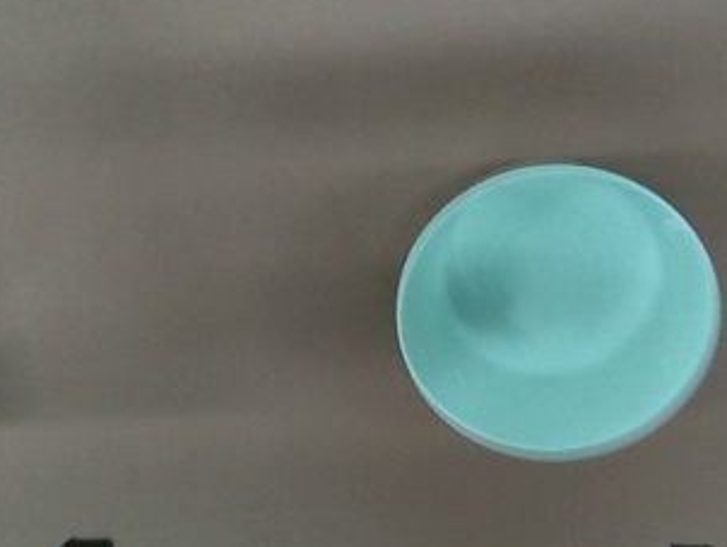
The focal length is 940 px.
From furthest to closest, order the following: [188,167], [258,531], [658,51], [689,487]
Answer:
[258,531] → [689,487] → [188,167] → [658,51]

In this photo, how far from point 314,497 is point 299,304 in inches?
3.92

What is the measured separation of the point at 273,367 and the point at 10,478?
14.0cm

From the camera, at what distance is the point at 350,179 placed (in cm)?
37.4

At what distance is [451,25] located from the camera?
34.4cm

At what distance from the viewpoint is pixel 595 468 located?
423 millimetres

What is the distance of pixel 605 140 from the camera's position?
35.6 centimetres

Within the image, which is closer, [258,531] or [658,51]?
[658,51]

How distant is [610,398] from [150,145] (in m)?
0.21

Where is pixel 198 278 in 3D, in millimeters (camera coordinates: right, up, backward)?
(-68, -1, -400)

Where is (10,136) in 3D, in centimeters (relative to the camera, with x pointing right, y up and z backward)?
(-13.9, 5.5, -38.2)

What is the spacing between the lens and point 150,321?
411mm

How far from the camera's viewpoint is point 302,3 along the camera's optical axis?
0.35 meters

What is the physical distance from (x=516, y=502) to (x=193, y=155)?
21.4cm

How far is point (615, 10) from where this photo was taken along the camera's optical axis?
33.4cm

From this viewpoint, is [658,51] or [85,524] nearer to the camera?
[658,51]

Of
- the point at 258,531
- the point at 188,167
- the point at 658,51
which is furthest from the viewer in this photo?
the point at 258,531

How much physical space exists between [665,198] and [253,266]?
17.1 centimetres

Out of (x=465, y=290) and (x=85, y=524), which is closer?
(x=465, y=290)

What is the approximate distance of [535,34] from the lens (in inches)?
13.45

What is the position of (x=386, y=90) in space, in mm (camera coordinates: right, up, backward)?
(9, 71, -357)

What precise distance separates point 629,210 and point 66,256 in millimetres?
233

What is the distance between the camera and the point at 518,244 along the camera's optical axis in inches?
14.81
